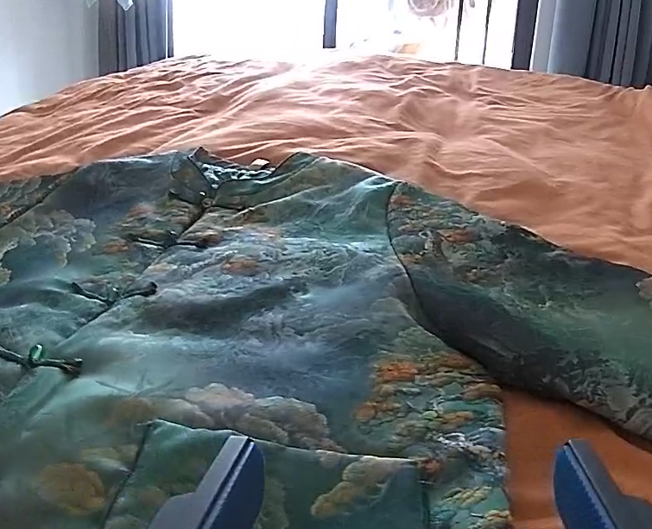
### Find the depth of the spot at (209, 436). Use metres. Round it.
0.24 metres

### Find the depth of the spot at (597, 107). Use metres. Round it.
1.09 metres

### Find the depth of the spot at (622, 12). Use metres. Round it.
1.87 metres

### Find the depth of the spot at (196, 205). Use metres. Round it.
0.53 metres

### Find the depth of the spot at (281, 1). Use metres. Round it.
2.54 metres

